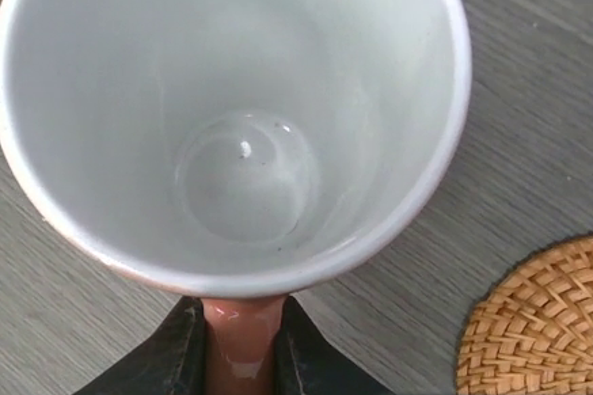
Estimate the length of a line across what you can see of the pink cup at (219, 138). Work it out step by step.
Actual size ~ 7.5 cm
Edge pixels: (1, 9), (391, 240)
Apparent size = sqrt((391 - 1)**2 + (240 - 9)**2) = 453 px
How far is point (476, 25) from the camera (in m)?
0.213
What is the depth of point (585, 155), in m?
0.204
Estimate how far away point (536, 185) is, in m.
0.208
